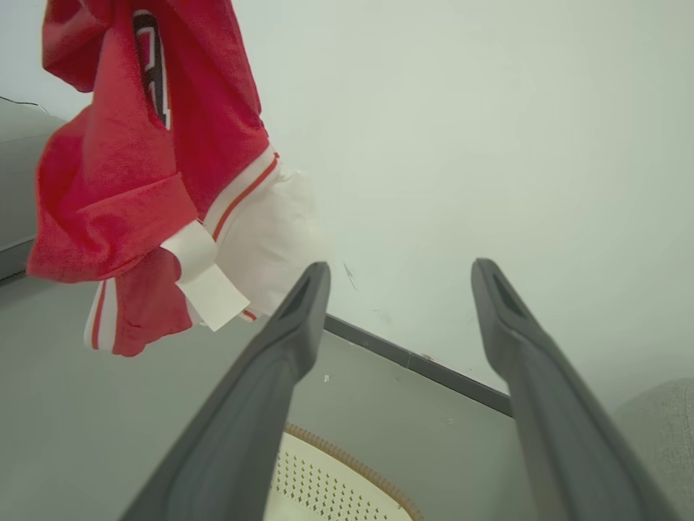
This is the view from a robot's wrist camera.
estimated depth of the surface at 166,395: 684 millimeters
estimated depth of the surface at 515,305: 79 millimeters
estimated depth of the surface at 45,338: 793 millimeters
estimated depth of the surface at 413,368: 722 millimeters
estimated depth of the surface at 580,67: 362 millimeters
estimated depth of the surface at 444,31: 425 millimeters
